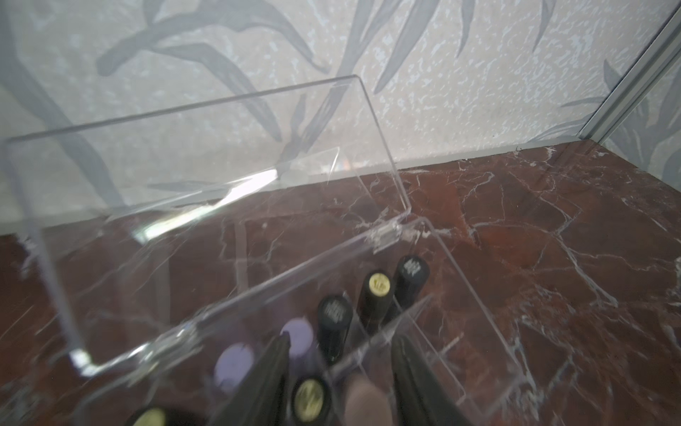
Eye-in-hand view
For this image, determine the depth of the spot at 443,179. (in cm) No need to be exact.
The depth is 34 centimeters.
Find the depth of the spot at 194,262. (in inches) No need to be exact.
9 inches, roughly.
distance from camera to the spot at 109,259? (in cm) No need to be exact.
It's roughly 23 centimeters from the lens.
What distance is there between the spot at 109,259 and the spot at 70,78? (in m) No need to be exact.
0.16 meters
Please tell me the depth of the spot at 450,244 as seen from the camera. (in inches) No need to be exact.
About 11 inches.
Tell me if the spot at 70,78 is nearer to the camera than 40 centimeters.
Yes.
